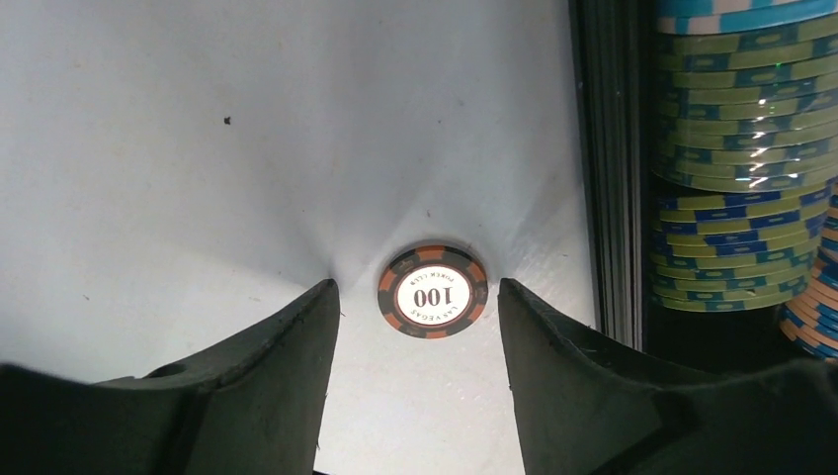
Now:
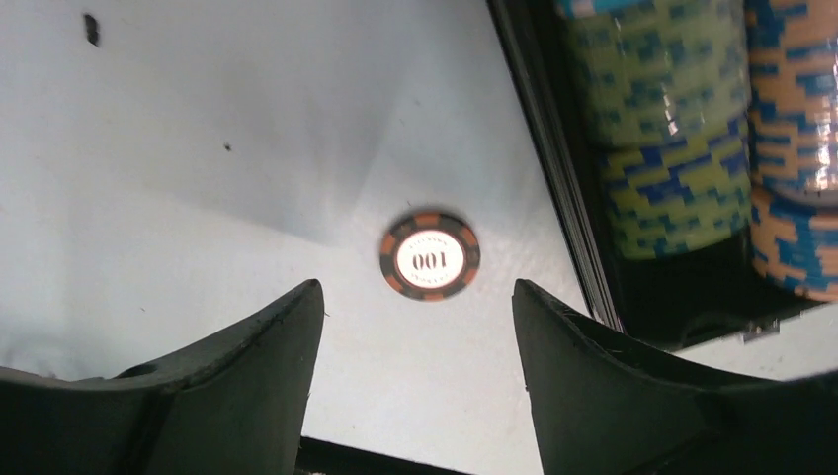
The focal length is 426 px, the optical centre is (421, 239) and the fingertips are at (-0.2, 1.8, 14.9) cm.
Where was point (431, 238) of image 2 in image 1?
[435, 274]
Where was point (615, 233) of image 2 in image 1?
[659, 280]
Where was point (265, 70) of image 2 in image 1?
[291, 37]
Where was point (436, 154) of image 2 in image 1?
[466, 168]
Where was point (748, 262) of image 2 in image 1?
[777, 323]
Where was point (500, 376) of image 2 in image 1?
[487, 409]
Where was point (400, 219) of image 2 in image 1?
[403, 251]
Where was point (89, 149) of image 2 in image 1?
[46, 96]
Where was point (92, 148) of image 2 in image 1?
[51, 95]
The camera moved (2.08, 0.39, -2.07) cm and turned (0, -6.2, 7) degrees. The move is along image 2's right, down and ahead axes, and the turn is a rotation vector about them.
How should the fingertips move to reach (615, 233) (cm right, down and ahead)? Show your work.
Match in image 1: (659, 280)
Lens distortion: small
Without the rotation = (659, 280) rotated by (0, 6.2, -7) degrees = (727, 249)
Shift in x = 727 - 615 = 112 px
Pixels from centre = 727 - 421 = 306 px
Depth = (focal length * move right - pixels from centre * move ahead) / shift = (426 * 2.08 - 306 * (-2.07)) / 112 = (886.08 - (-633.42)) / 112 = 1519.5 / 112 = 13.6 cm
Right of the camera = (x - centre x) * depth / focal length = (615 - 421) * 13.6 / 426 = 6.2 cm
Down from the camera = (y - centre y) * depth / focal length = (233 - 239) * 13.6 / 426 = -0.2 cm
From the fingertips = (right, down, depth) - fingertips = (6.2, -0.2, 13.6) - (-0.2, 1.8, 14.9) = (6.4, -2.0, -1.3) cm
If I closed now, would that point be between the fingertips? no
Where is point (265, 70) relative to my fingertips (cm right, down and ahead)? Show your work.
Match in image 1: (291, 37)
Lens distortion: small
Without the rotation = (291, 37) rotated by (0, 6.2, -7) degrees = (317, 57)
Shift in x = 317 - 265 = 52 px
Pixels from centre = 317 - 421 = -104 px
Depth = (focal length * move right - pixels from centre * move ahead) / shift = (426 * 2.08 - (-104) * (-2.07)) / 52 = (886.08 - 215.28) / 52 = 670.8 / 52 = 12.9 cm
Right of the camera = (x - centre x) * depth / focal length = (265 - 421) * 12.9 / 426 = -4.7 cm
Down from the camera = (y - centre y) * depth / focal length = (70 - 239) * 12.9 / 426 = -5.1 cm
From the fingertips = (right, down, depth) - fingertips = (-4.7, -5.1, 12.9) - (-0.2, 1.8, 14.9) = (-4.5, -6.9, -2.0) cm
If I closed now, would that point be between the fingertips? no
